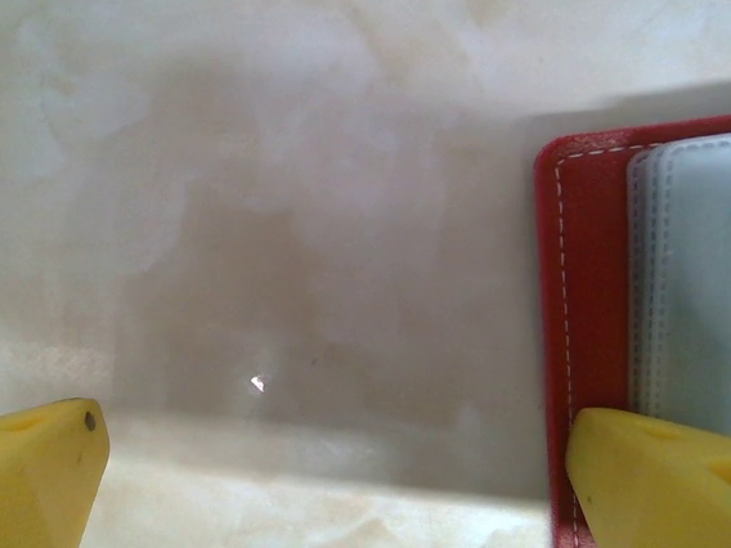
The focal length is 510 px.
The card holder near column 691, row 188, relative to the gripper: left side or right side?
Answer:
Right.
